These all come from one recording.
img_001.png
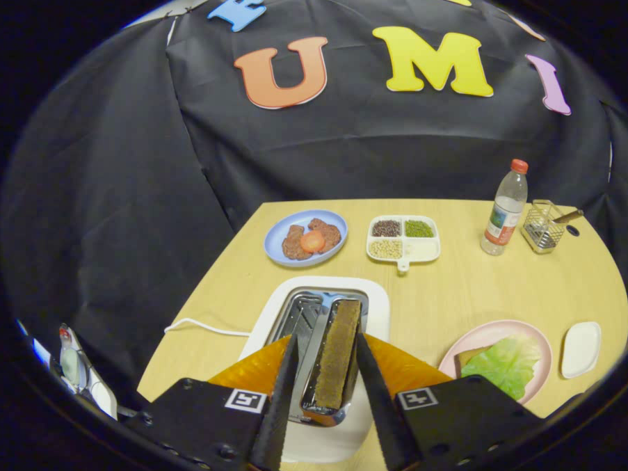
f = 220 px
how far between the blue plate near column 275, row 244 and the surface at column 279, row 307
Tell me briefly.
It comes to 35.2 cm.
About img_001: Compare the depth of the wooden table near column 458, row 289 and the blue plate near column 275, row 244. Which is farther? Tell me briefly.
The blue plate is further.
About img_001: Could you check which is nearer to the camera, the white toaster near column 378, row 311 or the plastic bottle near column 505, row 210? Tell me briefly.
The white toaster is closer to the camera.
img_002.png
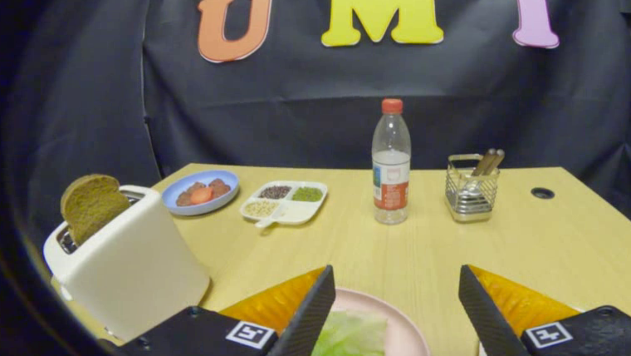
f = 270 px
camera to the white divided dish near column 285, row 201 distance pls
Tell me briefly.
It's about 55.1 cm away.
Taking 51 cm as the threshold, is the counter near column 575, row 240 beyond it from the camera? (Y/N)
N.
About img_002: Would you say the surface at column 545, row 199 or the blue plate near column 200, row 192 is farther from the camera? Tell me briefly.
That's the blue plate near column 200, row 192.
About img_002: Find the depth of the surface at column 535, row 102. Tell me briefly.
Estimated at 58.9 cm.
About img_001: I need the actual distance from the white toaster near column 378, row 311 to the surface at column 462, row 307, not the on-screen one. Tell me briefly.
25.0 cm or so.
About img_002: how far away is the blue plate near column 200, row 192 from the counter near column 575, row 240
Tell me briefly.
Around 76.9 cm.
